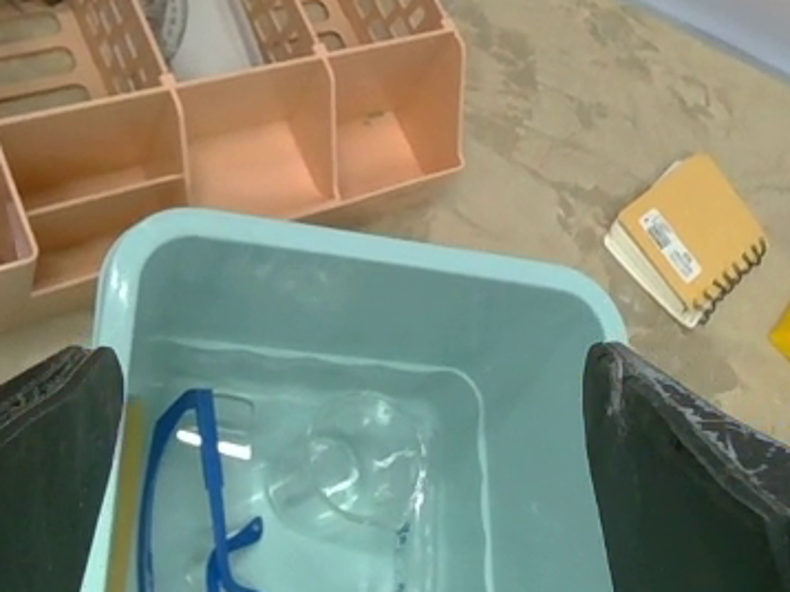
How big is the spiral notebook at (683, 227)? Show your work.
Real size: about 8.2 cm
Opposite edges: (648, 192), (736, 281)
Apparent size = sqrt((736 - 648)^2 + (281 - 192)^2) = 125 px
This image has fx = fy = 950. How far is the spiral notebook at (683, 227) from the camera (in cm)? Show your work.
Distance = focal length * real size / apparent size = 950 * 8.2 / 125 = 62.3 cm
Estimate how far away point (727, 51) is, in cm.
73.6
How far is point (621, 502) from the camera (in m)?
0.12
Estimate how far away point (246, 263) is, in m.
0.36
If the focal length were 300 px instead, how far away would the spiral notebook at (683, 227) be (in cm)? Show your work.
Distance = focal length * real size / apparent size = 300 * 8.2 / 125 = 19.7 cm
